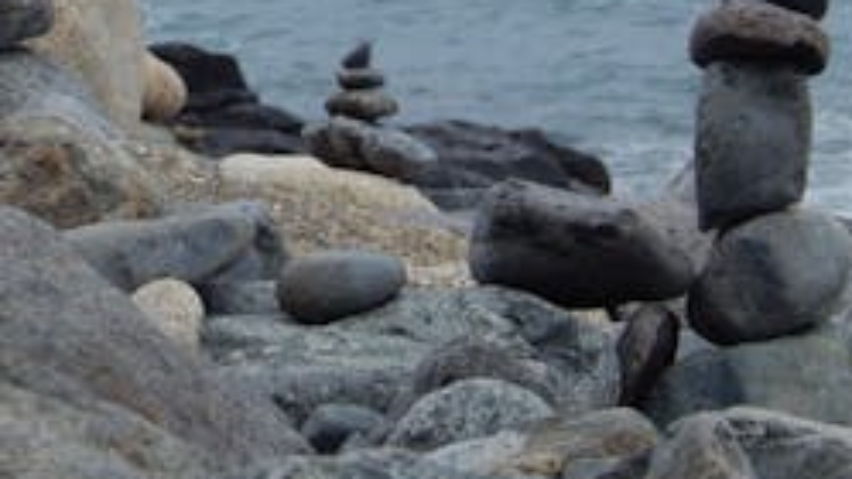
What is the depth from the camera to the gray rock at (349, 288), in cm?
894.5
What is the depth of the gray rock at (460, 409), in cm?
684.4
